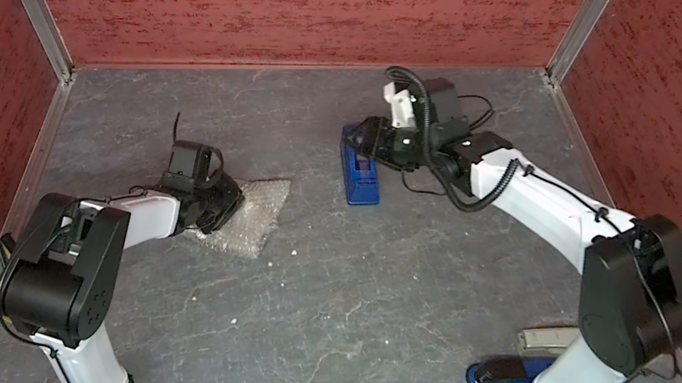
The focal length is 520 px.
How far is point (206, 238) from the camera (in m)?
0.927
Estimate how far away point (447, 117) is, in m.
0.702
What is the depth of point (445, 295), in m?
0.894
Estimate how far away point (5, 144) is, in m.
1.028
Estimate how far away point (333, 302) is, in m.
0.885
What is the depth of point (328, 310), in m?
0.874
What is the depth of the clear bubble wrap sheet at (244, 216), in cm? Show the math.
Endpoints: (229, 254), (259, 178)
Actual span ≈ 15.4 cm
Span in the image = √((259 - 229)² + (254 - 178)²) = 82 px
Depth = focal length × actual span / span in the image = 520 × 15.4 / 82 = 97.7 cm
